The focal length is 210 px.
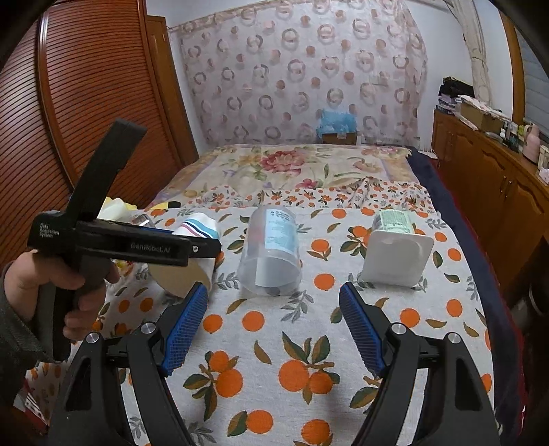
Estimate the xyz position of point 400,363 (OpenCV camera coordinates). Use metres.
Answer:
(0.041, 0.042, 0.049)

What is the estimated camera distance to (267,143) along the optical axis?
2.015m

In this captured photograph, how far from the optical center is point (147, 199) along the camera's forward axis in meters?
1.032

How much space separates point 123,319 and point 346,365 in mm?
254

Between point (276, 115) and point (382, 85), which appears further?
point (276, 115)

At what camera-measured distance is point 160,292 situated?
0.227 meters

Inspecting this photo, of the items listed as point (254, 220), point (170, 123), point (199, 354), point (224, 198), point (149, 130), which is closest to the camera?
point (199, 354)

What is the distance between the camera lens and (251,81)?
1.617 metres

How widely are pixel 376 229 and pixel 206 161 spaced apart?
121.3 centimetres

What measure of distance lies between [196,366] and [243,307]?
77mm

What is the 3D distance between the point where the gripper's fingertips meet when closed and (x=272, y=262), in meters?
0.056

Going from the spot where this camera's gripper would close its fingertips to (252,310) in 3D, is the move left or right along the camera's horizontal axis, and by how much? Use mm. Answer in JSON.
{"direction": "left", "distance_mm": 21}

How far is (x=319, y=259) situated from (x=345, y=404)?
0.508 ft

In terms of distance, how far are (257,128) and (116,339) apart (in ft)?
7.089

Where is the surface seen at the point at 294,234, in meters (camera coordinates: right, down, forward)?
(0.021, 0.003, 0.210)

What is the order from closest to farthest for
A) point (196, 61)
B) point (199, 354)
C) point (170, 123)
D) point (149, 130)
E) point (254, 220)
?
point (199, 354) < point (254, 220) < point (149, 130) < point (170, 123) < point (196, 61)

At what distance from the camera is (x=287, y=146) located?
1297 mm

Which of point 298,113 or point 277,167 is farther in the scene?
point 298,113

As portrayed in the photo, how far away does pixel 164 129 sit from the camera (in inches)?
42.55

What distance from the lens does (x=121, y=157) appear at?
113mm

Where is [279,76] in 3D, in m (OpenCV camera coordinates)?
(0.053, -1.404, 1.544)

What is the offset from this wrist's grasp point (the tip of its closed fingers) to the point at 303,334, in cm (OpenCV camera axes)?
(2.5, 5.4, 4.0)

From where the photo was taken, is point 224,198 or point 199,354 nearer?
point 199,354

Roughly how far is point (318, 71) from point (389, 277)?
1.946 metres

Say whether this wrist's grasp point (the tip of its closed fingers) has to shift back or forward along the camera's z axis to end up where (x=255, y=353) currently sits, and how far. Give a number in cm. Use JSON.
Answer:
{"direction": "forward", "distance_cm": 3.3}

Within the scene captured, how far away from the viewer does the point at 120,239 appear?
0.355 feet

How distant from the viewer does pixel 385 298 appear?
0.179 metres
